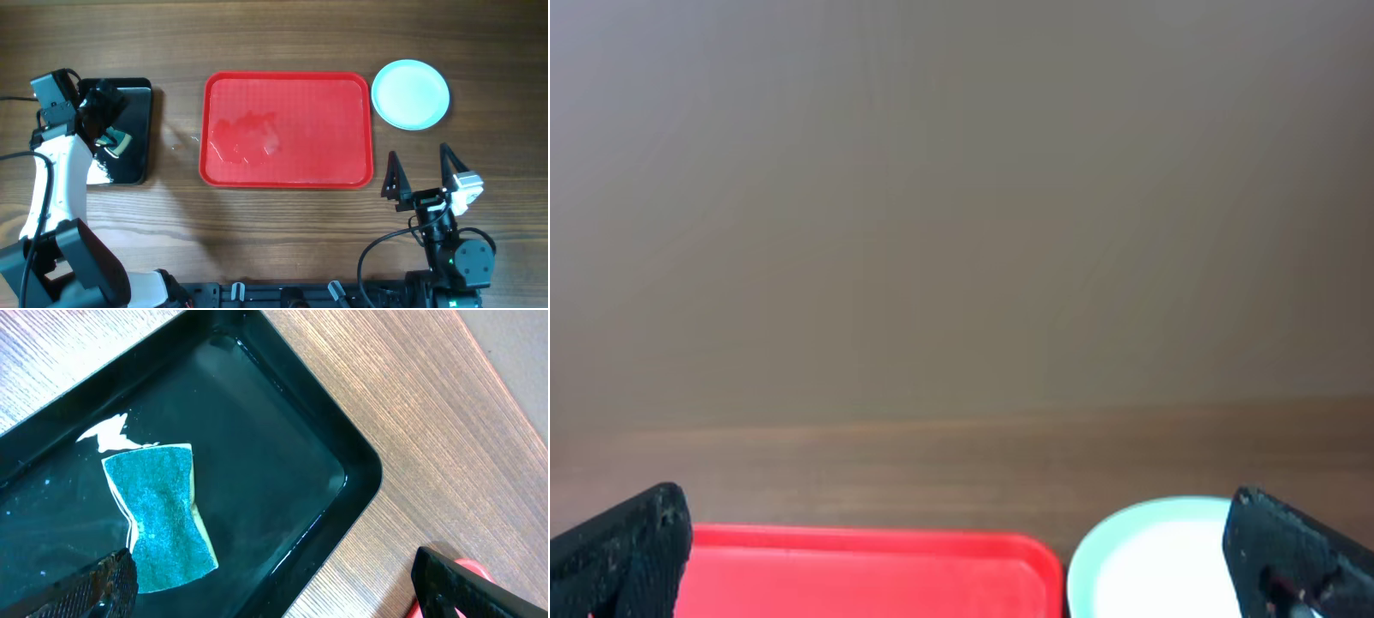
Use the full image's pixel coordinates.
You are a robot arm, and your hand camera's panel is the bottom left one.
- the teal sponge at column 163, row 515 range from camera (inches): 7
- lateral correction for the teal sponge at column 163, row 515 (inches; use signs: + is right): -3
